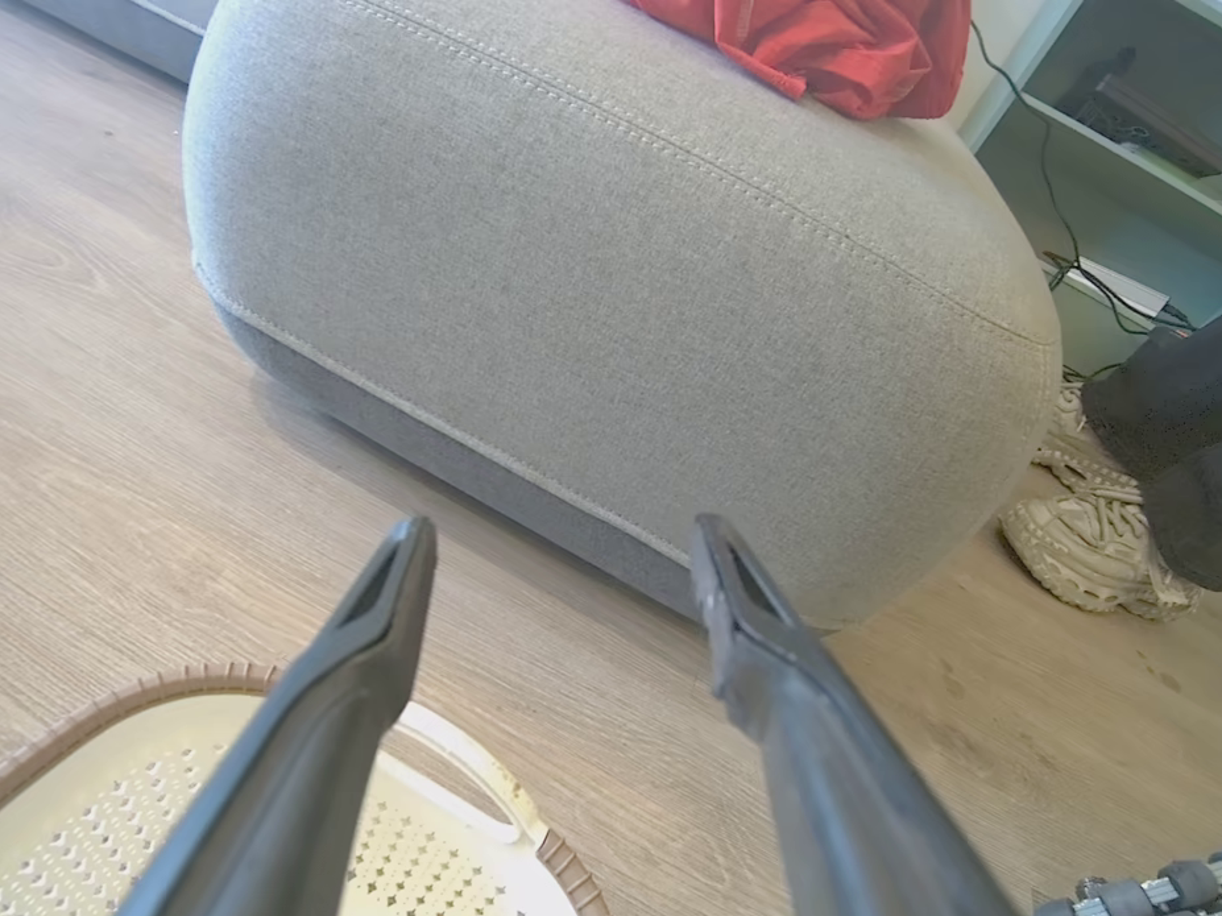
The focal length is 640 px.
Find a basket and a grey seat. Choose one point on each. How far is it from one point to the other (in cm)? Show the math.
Basket: at (75, 817), depth ≈ 23.5 cm
Grey seat: at (601, 290), depth ≈ 35.8 cm
Difference in the image plane ≈ 30.6 cm
Depth difference = 35.8 − 23.5 = 12.3 cm
Straight-line distance = √(difference in the image plane² + depth difference²) = √(30.6² + 12.3²) = 33.0 cm
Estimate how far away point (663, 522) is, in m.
0.43
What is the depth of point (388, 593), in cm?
8.4
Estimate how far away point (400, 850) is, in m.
0.29
